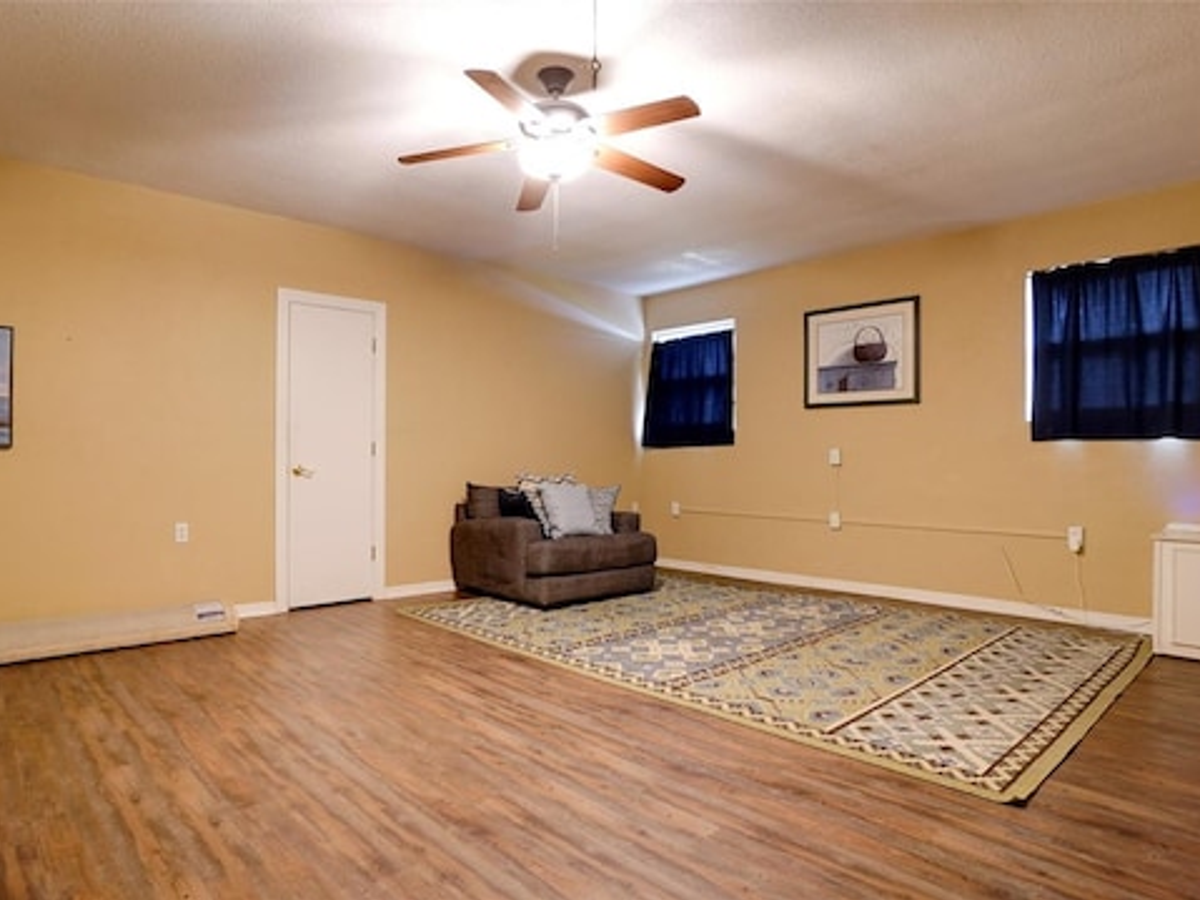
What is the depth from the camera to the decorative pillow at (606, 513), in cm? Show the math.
Edge pixels: (604, 486), (608, 534)
Real size parallel to the image plane ~ 35.6 cm
Apparent size = sqrt((608 - 604)**2 + (534 - 486)**2) = 48 px
Focal length ~ 720 px
Distance = focal length * real size / apparent size = 720 * 35.6 / 48 = 534.0 cm
